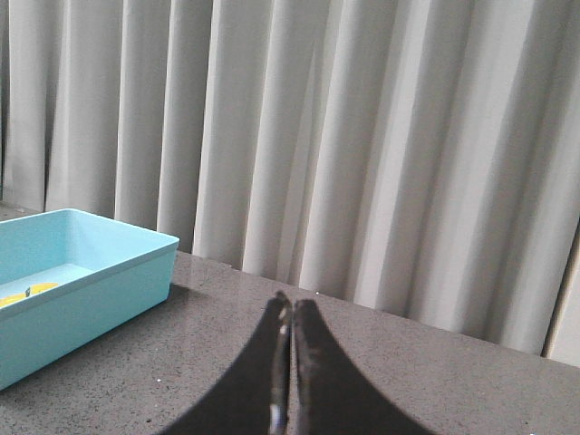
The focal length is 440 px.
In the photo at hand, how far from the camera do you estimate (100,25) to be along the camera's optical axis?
91.9cm

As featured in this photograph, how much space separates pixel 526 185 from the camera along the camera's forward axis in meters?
0.704

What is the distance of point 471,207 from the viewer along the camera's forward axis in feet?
2.336

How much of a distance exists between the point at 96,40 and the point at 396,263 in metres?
0.751

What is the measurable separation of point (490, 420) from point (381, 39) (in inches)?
22.12

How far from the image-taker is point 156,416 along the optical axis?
464 mm

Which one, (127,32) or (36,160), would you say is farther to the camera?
(36,160)

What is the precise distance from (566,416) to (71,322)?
617 millimetres

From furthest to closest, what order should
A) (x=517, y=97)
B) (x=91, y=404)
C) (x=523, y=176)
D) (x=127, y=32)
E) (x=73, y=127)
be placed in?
(x=73, y=127) → (x=127, y=32) → (x=523, y=176) → (x=517, y=97) → (x=91, y=404)

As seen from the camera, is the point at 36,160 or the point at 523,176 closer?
the point at 523,176

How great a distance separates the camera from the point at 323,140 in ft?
2.519

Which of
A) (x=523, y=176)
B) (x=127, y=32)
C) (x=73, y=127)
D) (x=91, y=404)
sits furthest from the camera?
(x=73, y=127)

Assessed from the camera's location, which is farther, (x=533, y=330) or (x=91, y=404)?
(x=533, y=330)

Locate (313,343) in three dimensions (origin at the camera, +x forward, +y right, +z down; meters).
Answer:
(0.088, 0.004, 0.027)

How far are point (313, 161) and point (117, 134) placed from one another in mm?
468

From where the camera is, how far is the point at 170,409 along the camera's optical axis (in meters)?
0.478

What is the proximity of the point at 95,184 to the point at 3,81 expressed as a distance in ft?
1.100

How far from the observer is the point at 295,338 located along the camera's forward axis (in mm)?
92

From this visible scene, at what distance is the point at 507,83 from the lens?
0.651 metres

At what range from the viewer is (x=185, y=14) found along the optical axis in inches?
32.37

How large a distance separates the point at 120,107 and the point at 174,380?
0.618 metres

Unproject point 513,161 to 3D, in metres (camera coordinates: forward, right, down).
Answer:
(0.684, 0.336, -0.070)

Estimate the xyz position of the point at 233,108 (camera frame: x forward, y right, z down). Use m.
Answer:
(0.832, -0.113, -0.187)
